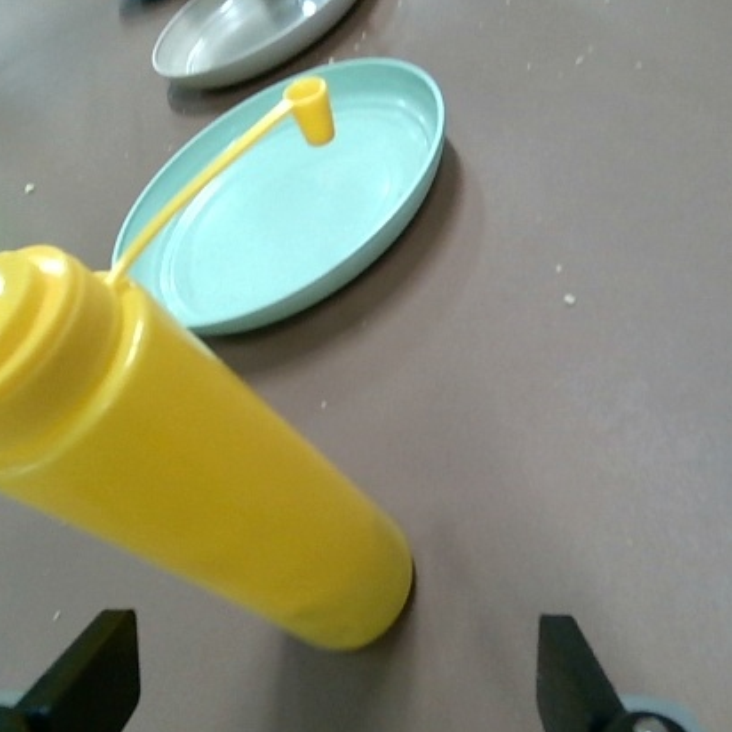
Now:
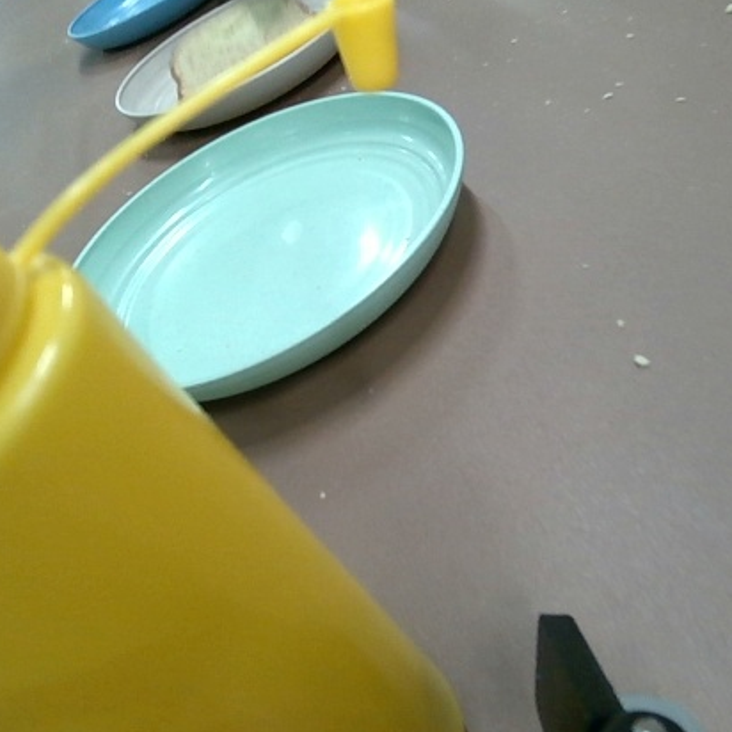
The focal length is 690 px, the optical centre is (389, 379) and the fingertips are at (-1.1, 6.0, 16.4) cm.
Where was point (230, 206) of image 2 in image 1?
[253, 165]
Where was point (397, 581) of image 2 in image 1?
[374, 466]
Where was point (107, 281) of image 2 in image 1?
[154, 231]
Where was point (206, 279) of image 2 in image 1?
[235, 231]
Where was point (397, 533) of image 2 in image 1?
[376, 432]
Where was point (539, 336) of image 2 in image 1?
[496, 279]
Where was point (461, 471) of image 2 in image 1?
[426, 387]
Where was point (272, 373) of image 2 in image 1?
[287, 311]
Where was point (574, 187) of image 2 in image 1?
[540, 147]
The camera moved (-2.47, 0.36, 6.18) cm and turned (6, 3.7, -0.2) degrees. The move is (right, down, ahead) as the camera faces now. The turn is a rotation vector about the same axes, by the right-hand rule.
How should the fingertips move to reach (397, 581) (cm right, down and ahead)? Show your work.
Match in image 1: (374, 466)
Lens distortion: small
With the camera's turn undone = (374, 466) rotated by (-6, -3.7, 0.2) degrees = (328, 541)
Parallax in x = 328 - 397 = -69 px
Pixels from centre = 328 - 389 = -61 px
Depth = (focal length · move right - pixels from centre · move ahead) / parallax = (690 · (-2.47) - (-61) · 6.18) / (-69) = (-1704.3 - (-376.98)) / (-69) = -1327.32 / (-69) = 19.2 cm
Right of the camera = (x - centre x) · depth / focal length = (397 - 389) · 19.2 / 690 = 0.2 cm
Down from the camera = (y - centre y) · depth / focal length = (581 - 379) · 19.2 / 690 = 5.6 cm
Offset = (right, down, depth) - fingertips = (0.2, 5.6, 19.2) - (-1.1, 6.0, 16.4) = (1.3, -0.4, 2.8) cm
Would the fingertips close on that exact spot? no
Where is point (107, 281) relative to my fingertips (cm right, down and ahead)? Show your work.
Match in image 1: (154, 231)
Lens distortion: small
With the camera's turn undone = (154, 231) rotated by (-6, -3.7, 0.2) degrees = (108, 302)
Parallax in y = 302 - 281 = 21 px
Pixels from centre = 302 - 379 = -77 px
Depth = (focal length · move down - pixels from centre · move ahead) / parallax = (690 · 0.36 - (-77) · 6.18) / 21 = (248.4 - (-475.86)) / 21 = 724.26 / 21 = 34.5 cm
Right of the camera = (x - centre x) · depth / focal length = (107 - 389) · 34.5 / 690 = -14.1 cm
Down from the camera = (y - centre y) · depth / focal length = (281 - 379) · 34.5 / 690 = -4.9 cm
Offset = (right, down, depth) - fingertips = (-14.1, -4.9, 34.5) - (-1.1, 6.0, 16.4) = (-13.0, -10.9, 18.1) cm
Would the fingertips close on that exact spot? no
